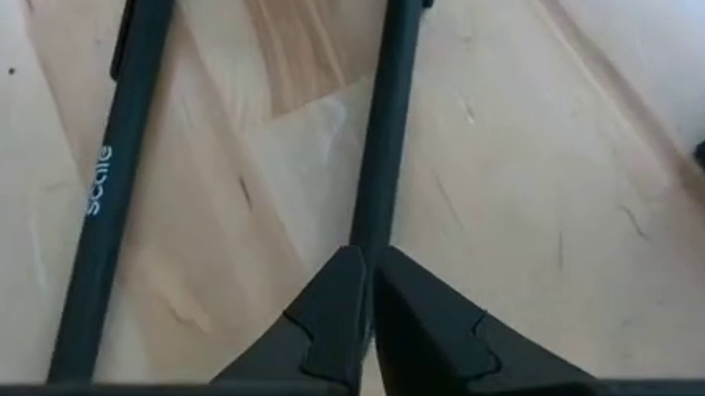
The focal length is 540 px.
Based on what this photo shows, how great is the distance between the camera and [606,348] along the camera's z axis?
133 mm

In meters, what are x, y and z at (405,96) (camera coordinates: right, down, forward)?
(0.014, -0.027, 0.144)

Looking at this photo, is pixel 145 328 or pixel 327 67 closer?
pixel 145 328

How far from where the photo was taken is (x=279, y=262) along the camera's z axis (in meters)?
0.136

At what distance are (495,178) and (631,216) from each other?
3.6cm

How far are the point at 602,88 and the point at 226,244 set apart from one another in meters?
0.112

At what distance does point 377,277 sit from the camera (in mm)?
95

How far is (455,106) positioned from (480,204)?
0.028 m

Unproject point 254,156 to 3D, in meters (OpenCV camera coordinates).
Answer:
(-0.026, -0.011, 0.144)

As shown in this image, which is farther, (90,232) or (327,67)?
(327,67)

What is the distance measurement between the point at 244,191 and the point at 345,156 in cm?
2.8

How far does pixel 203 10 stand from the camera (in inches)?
6.11

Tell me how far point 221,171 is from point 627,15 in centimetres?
12.5

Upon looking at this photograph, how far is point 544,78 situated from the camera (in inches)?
6.01

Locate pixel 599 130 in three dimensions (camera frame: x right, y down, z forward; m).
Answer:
(0.067, -0.019, 0.149)

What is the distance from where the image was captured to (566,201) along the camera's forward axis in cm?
14.3

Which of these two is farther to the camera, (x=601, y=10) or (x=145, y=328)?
(x=601, y=10)

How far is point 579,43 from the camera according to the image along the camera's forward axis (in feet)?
0.512

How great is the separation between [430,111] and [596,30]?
0.056m

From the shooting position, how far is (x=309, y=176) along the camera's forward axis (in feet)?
0.468

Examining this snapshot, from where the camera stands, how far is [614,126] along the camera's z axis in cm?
14.9
